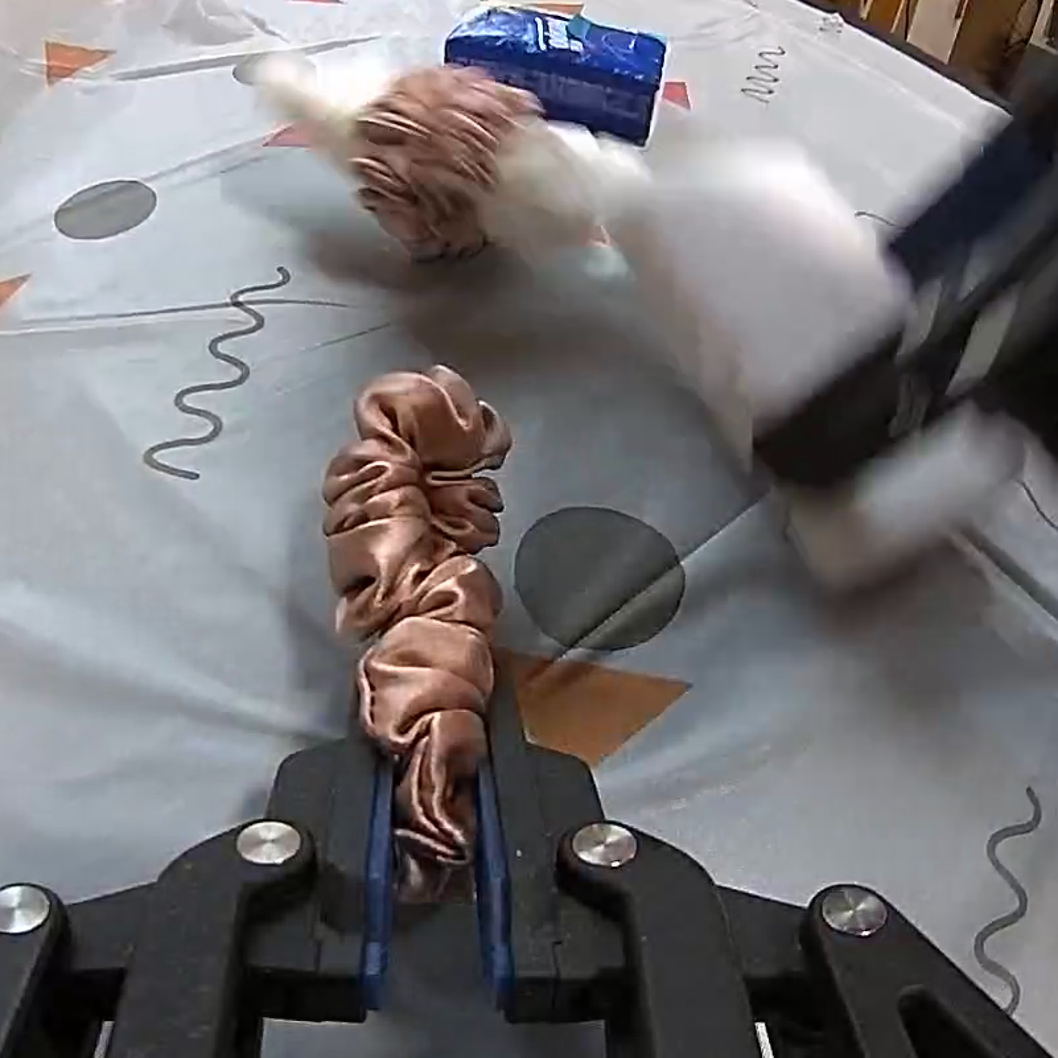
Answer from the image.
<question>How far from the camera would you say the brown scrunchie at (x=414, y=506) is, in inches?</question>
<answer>About 4.7 inches.</answer>
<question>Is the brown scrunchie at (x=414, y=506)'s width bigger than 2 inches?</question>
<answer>No.</answer>
